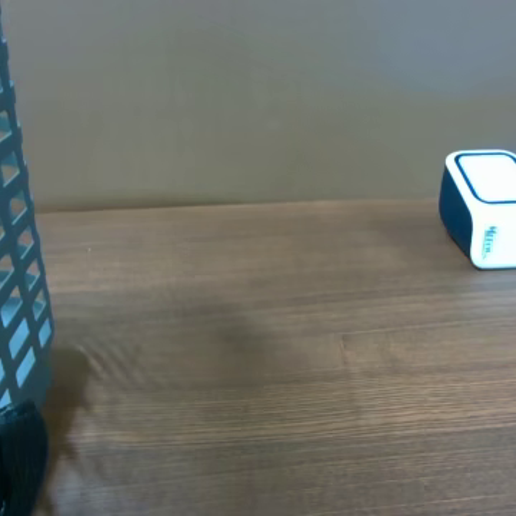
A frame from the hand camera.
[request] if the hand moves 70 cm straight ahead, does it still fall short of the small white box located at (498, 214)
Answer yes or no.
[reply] no
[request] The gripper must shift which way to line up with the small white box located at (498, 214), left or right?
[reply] right
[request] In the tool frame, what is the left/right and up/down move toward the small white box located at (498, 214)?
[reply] right by 20.1 cm, down by 8.6 cm
